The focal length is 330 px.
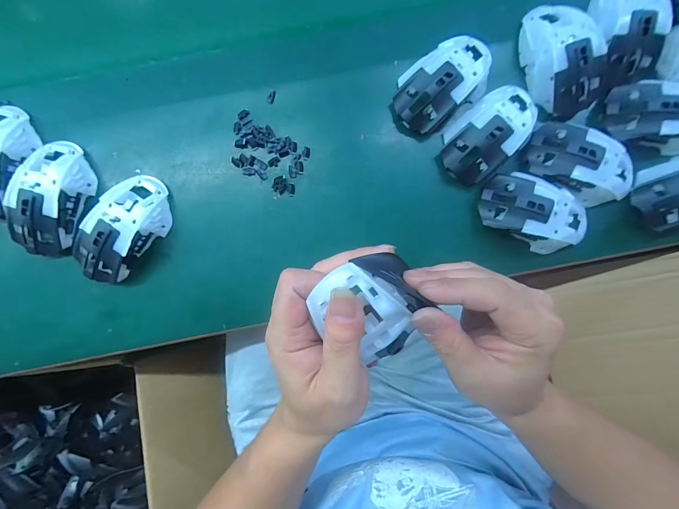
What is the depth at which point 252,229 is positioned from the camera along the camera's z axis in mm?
352

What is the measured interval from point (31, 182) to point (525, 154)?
499 mm

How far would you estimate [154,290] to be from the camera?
13.99 inches

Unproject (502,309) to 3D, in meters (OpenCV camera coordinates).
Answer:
(0.094, 0.032, 0.190)

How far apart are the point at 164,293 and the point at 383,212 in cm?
25.2

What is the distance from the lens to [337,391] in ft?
0.630

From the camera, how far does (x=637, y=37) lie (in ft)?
1.095

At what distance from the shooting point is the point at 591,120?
1.191ft

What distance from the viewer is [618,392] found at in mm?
478

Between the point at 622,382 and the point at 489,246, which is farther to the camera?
the point at 622,382

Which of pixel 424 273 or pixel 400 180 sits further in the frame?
pixel 400 180

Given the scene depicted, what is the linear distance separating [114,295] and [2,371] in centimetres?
13.9

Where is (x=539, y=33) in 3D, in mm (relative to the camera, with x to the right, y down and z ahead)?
(208, -229, 341)

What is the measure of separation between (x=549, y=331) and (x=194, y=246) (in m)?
0.326

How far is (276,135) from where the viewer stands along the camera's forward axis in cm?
35.3

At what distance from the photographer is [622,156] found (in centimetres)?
33.0

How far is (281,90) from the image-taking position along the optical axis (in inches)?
13.97

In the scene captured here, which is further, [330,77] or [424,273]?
[330,77]

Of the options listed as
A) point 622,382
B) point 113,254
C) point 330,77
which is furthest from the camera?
point 622,382

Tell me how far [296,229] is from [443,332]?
0.672 ft

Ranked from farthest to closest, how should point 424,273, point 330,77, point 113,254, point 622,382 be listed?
point 622,382 → point 330,77 → point 113,254 → point 424,273

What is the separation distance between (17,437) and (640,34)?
3.168ft

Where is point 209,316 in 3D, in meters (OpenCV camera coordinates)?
(-0.139, 0.066, 0.352)
